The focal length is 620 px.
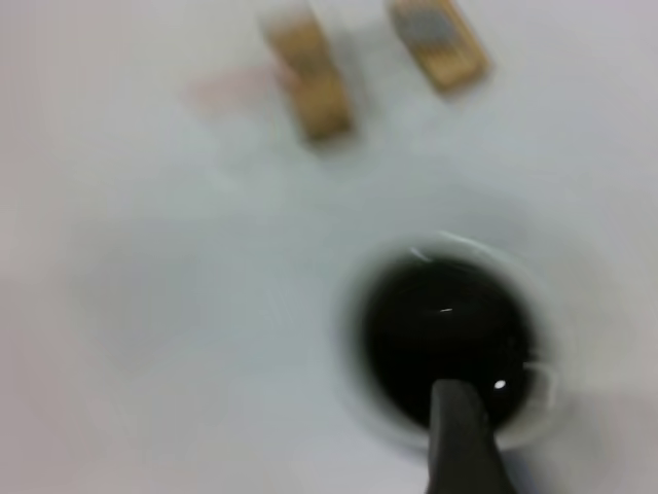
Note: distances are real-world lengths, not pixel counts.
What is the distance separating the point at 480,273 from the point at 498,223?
0.099ft

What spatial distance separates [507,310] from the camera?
0.333m

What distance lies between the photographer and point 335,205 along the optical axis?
1.208 ft

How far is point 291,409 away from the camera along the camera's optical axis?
13.21 inches

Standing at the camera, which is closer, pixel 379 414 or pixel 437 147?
pixel 379 414

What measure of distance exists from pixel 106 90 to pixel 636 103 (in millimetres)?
329

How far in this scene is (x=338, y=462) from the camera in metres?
0.330

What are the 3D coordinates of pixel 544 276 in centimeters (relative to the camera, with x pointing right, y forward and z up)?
(11.8, 33.5, -1.3)

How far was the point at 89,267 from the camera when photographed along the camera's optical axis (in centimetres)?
38.1

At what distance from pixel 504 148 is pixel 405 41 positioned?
0.314 feet

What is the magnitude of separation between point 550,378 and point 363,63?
21.8 cm

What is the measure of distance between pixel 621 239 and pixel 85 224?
0.311 m

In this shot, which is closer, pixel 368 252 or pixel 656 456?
pixel 656 456

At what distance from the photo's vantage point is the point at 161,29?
0.429 metres

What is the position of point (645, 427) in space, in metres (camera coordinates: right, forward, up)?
(0.156, 0.306, -0.085)

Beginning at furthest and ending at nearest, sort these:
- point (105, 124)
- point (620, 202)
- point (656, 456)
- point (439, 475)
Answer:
point (105, 124) → point (620, 202) → point (656, 456) → point (439, 475)

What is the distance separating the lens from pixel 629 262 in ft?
1.080

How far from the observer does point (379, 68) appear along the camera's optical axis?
39.3 centimetres

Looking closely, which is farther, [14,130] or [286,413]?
[14,130]

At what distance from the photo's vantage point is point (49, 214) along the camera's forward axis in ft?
1.304

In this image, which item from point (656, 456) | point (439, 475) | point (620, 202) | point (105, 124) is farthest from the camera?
point (105, 124)

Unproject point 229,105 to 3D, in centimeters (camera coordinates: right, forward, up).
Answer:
(-6.0, 40.2, 9.4)

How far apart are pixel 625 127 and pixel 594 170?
0.104 ft
